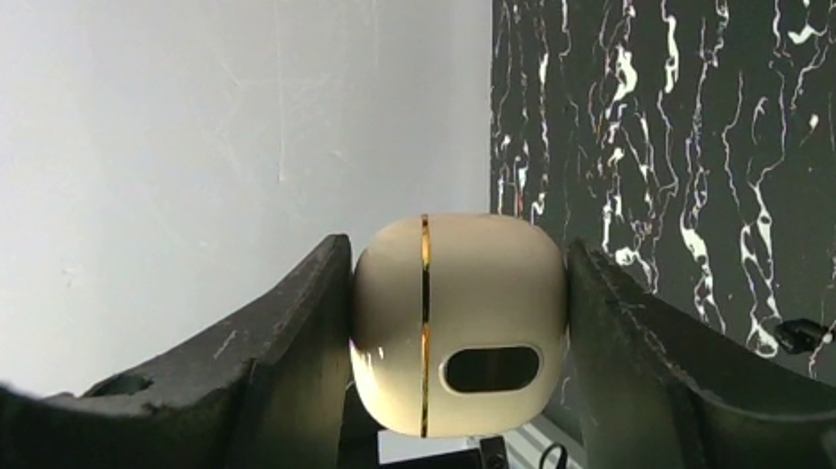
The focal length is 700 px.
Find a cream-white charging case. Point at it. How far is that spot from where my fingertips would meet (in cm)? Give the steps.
Where the fingertips would meet: pixel (462, 253), depth ≈ 14.9 cm
Cream-white charging case: pixel (457, 292), depth ≈ 13.6 cm
Ahead = object depth - fingertip depth = 13.6 - 14.9 = -1.3 cm
Right of the fingertips ≈ -0.1 cm
Down from the fingertips ≈ 0.6 cm
Distance = √(ahead² + right² + down²) = √((-1.3)² + (-0.1)² + 0.6²) = 1.4 cm
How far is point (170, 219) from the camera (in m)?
0.679
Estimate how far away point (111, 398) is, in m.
0.067
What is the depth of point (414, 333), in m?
0.135
